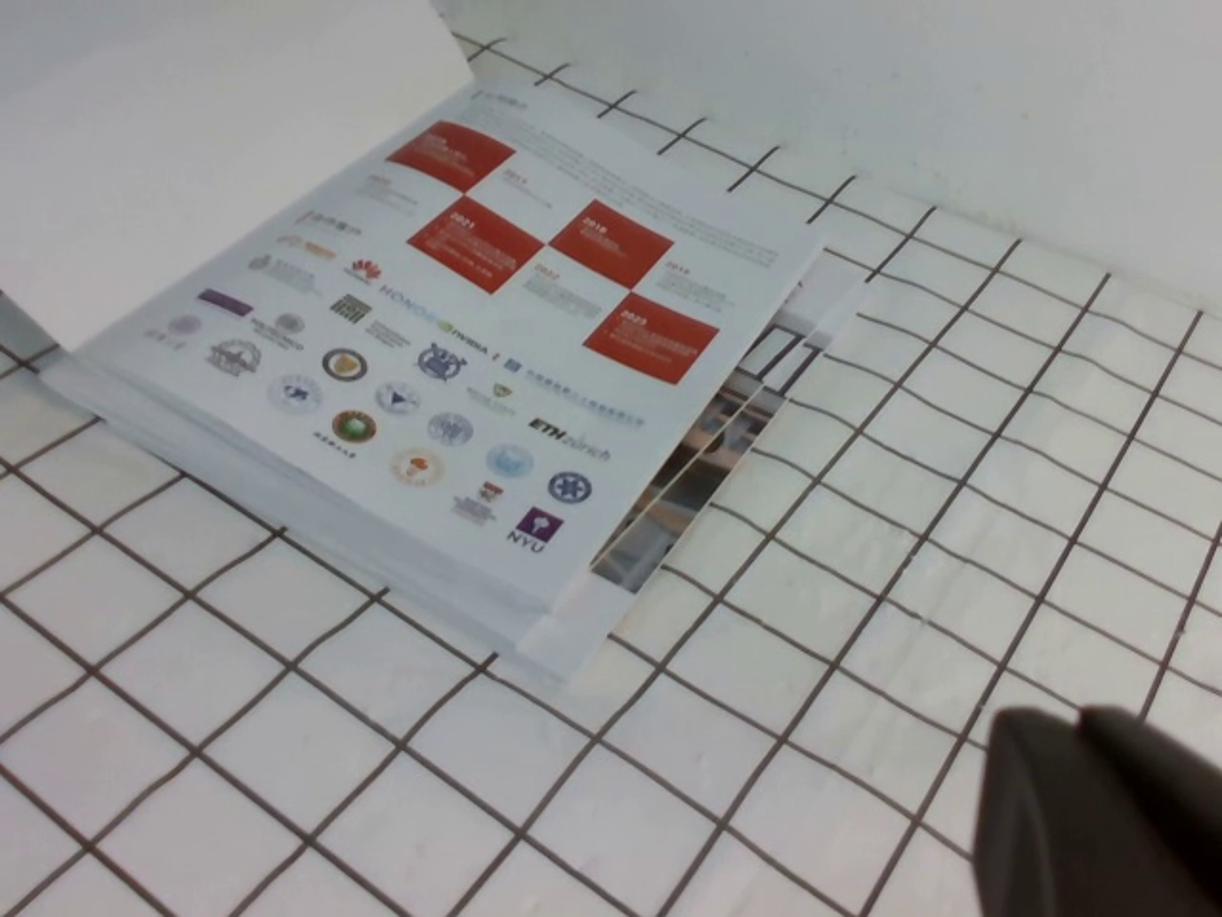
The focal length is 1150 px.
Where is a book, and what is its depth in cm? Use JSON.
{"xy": [384, 291], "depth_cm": 49.3}
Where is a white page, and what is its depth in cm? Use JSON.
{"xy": [167, 123], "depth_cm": 47.9}
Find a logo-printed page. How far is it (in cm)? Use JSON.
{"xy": [485, 329], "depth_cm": 49.3}
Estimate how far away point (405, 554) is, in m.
0.419
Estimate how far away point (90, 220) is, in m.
0.451
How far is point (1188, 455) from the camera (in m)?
0.515
